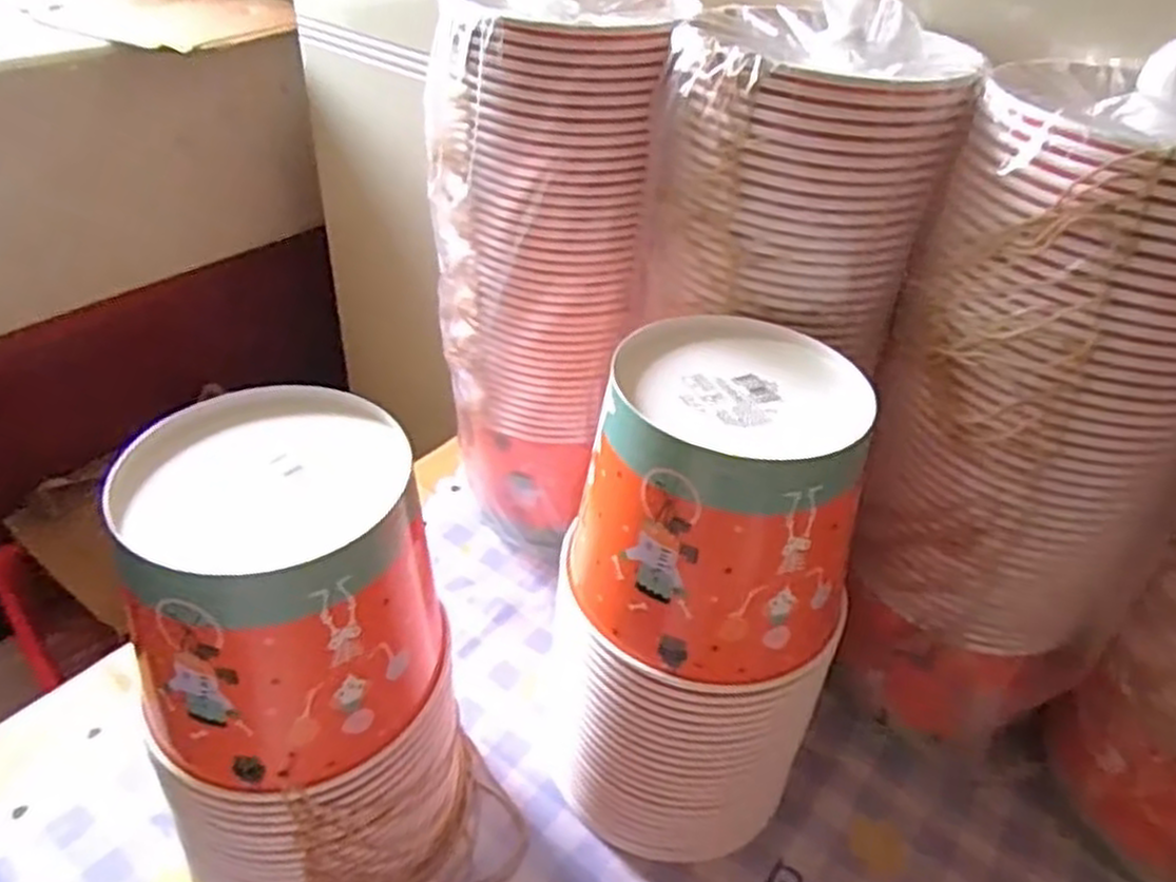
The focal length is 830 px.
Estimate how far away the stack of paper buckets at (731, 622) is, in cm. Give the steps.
Edge pixels: (748, 317), (671, 864)
Physical size ≈ 32.2 cm
Size in pixels = √((748 − 671)² + (864 − 317)²) = 552 px
Distance from the camera = focal length × physical size ÷ size in pixels = 830 × 32.2 ÷ 552 = 48.4 cm
